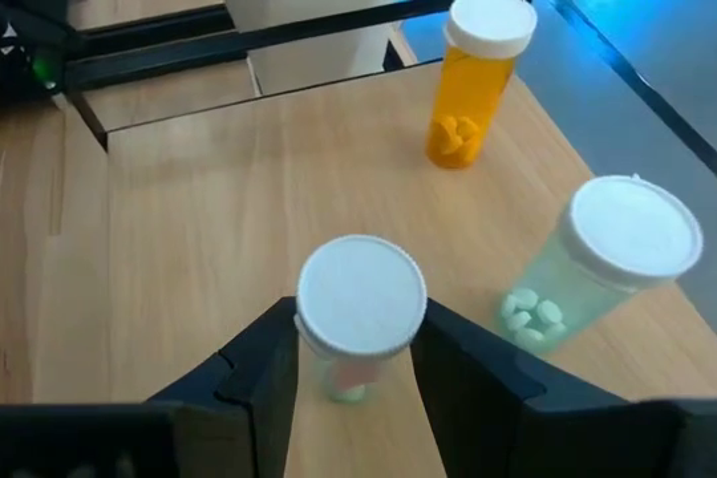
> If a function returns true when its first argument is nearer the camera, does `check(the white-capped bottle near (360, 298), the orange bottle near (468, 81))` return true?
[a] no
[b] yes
b
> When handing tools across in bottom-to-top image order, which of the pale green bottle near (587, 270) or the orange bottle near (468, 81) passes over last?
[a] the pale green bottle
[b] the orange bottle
b
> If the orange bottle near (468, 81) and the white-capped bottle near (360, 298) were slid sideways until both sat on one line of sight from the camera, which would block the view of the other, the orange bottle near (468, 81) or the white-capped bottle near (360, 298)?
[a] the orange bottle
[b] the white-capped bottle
b
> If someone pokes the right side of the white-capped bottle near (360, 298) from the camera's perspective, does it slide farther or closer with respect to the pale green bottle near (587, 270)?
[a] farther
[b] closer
a
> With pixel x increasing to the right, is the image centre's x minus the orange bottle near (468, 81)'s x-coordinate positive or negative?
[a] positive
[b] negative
b
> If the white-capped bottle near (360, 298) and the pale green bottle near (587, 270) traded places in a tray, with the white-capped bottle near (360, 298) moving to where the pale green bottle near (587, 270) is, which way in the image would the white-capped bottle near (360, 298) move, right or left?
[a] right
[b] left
a
